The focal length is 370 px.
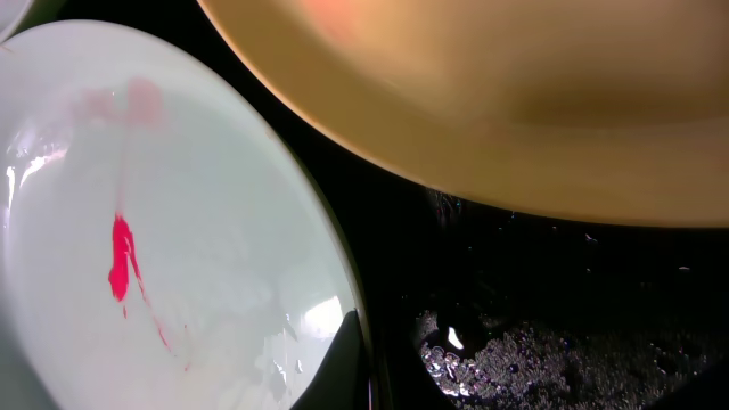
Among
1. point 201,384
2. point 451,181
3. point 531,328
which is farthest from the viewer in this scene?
point 201,384

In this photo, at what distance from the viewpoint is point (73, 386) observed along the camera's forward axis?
0.153m

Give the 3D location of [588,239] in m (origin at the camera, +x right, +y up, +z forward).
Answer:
(0.051, -0.008, 0.082)

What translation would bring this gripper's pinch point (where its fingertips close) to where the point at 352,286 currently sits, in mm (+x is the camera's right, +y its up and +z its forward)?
(-2, 13, 3)

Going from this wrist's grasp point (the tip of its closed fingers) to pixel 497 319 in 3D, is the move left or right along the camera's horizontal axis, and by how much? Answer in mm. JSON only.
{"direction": "right", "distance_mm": 35}

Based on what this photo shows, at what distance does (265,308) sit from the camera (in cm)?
11.2

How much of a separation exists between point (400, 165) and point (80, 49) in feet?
0.363

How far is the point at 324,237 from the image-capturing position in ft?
0.323

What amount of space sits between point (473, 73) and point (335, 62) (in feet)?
0.100

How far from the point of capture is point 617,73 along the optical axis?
0.069 m

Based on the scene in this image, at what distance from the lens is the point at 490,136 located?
2.95 inches

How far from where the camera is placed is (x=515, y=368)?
0.312 ft

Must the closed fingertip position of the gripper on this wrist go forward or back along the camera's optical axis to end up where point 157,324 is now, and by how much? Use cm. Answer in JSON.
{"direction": "forward", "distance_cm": 3.5}

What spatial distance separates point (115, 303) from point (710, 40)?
18.0cm

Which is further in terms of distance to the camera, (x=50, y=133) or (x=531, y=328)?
(x=50, y=133)

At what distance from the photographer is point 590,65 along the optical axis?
7.0 centimetres

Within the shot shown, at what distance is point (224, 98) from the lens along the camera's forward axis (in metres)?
0.100

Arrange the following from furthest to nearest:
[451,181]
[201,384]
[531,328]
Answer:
[201,384] > [531,328] > [451,181]

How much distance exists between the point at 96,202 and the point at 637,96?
0.516 ft

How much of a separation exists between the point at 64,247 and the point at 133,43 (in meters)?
0.085

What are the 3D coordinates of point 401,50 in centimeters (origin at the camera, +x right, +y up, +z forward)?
(0.9, 3.3, 8.0)

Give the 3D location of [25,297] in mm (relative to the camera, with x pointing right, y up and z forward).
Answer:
(-138, -39, 151)

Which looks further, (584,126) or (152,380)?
(152,380)

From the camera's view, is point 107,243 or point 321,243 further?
point 107,243

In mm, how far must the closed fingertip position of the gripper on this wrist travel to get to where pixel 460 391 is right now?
34

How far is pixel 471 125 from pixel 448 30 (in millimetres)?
20

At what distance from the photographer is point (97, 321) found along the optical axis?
0.140 meters
